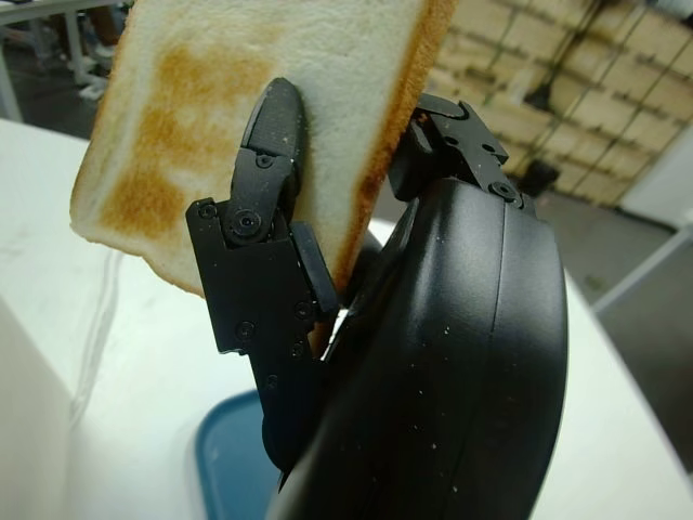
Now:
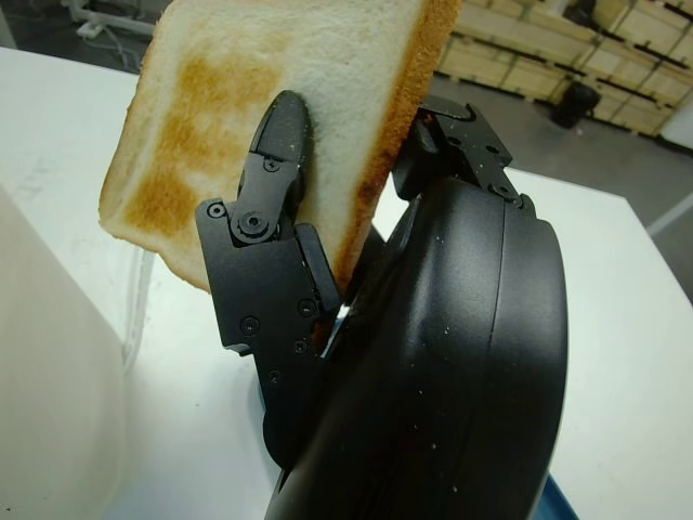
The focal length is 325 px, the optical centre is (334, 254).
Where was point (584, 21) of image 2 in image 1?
[541, 107]
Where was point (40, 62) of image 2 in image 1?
[37, 136]
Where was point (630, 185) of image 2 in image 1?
[593, 252]
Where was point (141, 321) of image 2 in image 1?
[93, 378]
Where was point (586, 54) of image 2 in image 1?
[545, 135]
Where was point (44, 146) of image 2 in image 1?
[30, 213]
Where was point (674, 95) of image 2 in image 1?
[630, 170]
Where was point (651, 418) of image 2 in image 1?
[578, 483]
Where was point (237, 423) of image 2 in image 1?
[171, 480]
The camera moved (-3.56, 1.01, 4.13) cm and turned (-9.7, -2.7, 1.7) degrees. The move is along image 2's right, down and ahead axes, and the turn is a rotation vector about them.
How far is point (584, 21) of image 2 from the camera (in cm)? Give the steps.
In image 1: (541, 107)
Lens distortion: too large to triangulate
Estimated depth ≈ 255.0 cm
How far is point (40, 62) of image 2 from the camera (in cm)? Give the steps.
In image 1: (37, 136)
Lens distortion: too large to triangulate
Estimated depth ≈ 38.9 cm
